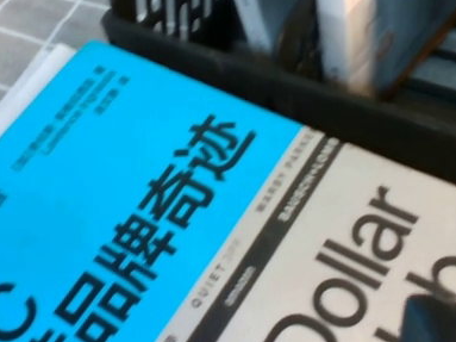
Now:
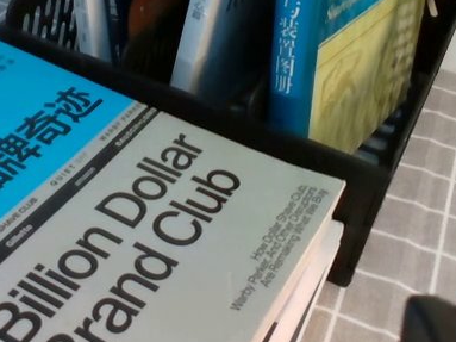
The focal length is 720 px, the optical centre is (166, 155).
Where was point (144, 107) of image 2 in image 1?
[319, 139]
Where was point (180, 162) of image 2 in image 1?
[384, 245]
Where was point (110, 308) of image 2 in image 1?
out of view
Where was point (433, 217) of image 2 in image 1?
out of view
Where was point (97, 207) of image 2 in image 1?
out of view
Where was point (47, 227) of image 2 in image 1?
out of view
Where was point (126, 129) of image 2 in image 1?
[295, 185]
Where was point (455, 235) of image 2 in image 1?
out of view
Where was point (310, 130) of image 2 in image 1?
out of view
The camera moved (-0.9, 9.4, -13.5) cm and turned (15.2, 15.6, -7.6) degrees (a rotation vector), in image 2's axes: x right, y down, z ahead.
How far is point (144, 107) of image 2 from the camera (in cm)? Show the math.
Match in image 1: (319, 139)
Lens distortion: small
Without the rotation = (319, 139) rotated by (-15.2, -15.6, 7.6) degrees = (110, 340)
Disparity in y = 340 - 107 = 233 px
Pixels from centre = 340 - 155 = 185 px
Depth = (focal length * move down - pixels from centre * move ahead) / disparity = (720 * 9.4 - 185 * (-13.5)) / 233 = (6768 - (-2497.5)) / 233 = 9265.5 / 233 = 39.8 cm
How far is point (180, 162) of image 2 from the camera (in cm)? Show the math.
Match in image 1: (384, 245)
Lens distortion: small
Without the rotation = (384, 245) rotated by (-15.2, -15.6, 7.6) degrees = (162, 459)
Disparity in y = 459 - 162 = 297 px
Pixels from centre = 459 - 155 = 304 px
Depth = (focal length * move down - pixels from centre * move ahead) / disparity = (720 * 9.4 - 304 * (-13.5)) / 297 = (6768 - (-4104)) / 297 = 10872 / 297 = 36.6 cm
